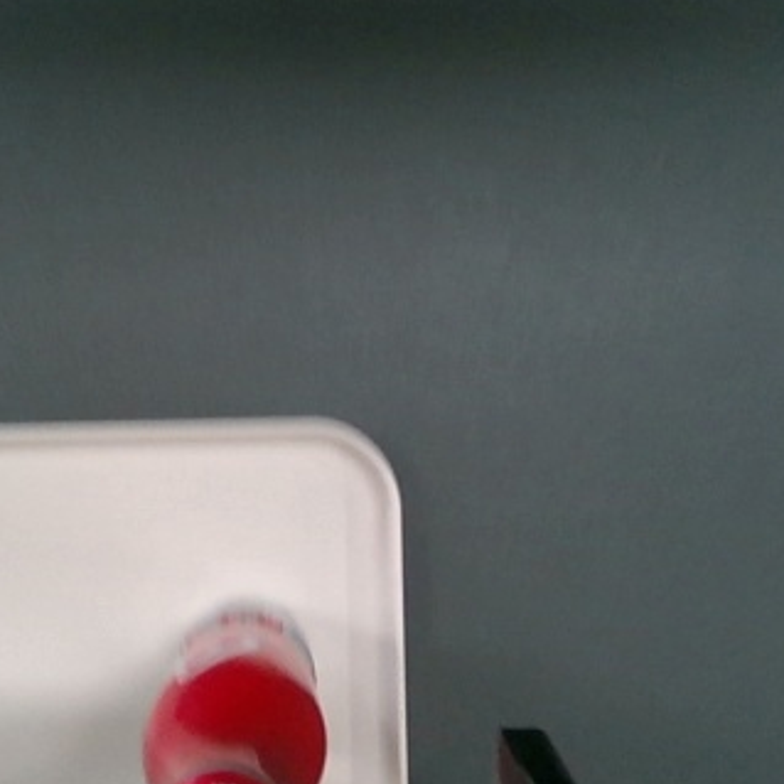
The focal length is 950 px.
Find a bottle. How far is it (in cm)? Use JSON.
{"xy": [237, 728], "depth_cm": 26.4}
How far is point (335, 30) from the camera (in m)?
0.38
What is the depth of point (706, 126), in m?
0.38
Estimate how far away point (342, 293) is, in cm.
37.2
